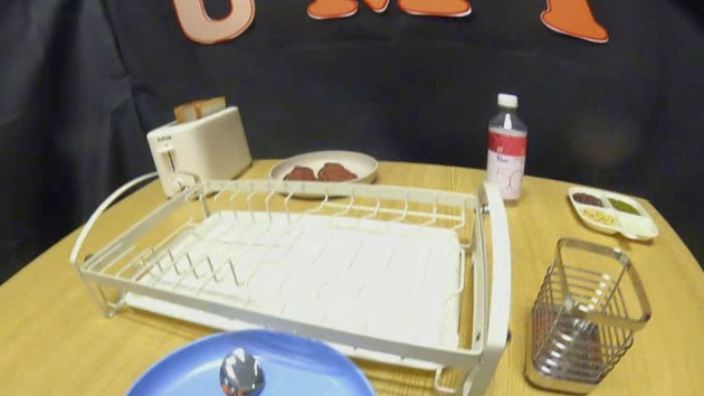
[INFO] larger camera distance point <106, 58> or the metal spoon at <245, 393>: point <106, 58>
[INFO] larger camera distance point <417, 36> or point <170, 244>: point <417, 36>
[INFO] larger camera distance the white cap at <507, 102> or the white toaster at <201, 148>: the white toaster
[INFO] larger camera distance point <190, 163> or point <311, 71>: point <311, 71>
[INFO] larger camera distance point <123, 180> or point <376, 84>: point <123, 180>
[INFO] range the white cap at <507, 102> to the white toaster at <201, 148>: 0.508 meters
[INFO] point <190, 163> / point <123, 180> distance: 0.562 meters
